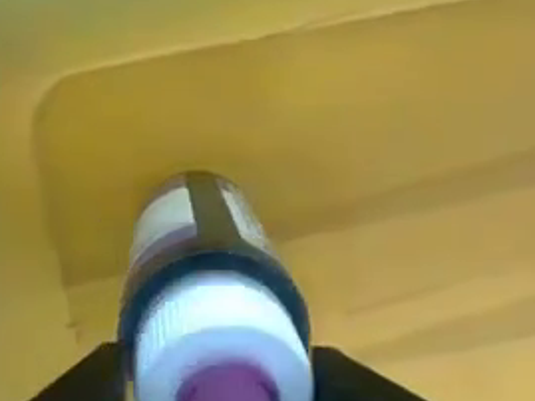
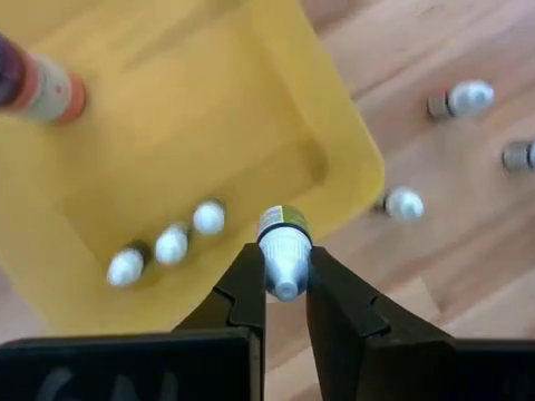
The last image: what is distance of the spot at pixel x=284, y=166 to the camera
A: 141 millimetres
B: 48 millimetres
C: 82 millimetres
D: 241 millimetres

D

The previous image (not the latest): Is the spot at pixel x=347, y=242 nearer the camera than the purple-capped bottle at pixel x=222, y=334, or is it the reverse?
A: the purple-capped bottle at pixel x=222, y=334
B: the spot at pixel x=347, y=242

A

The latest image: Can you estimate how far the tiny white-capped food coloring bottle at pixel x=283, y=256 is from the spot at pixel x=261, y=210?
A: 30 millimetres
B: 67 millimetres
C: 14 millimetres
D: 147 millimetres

D

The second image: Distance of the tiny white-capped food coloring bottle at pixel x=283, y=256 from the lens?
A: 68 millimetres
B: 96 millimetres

B

